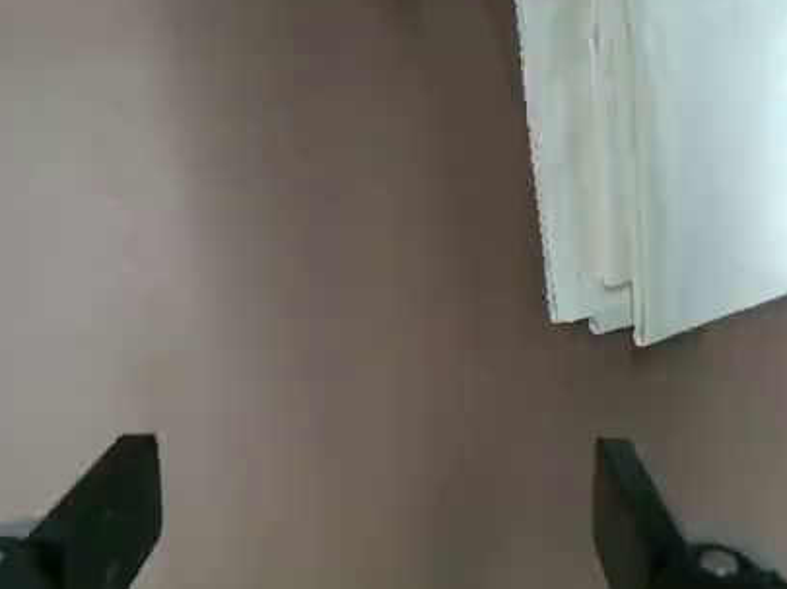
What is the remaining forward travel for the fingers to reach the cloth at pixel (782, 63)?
28.0 cm.
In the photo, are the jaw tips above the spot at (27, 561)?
Yes.
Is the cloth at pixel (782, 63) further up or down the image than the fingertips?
Up.
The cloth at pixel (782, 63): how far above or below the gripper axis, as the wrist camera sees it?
Up: 9.6 cm.
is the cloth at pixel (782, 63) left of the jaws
No.
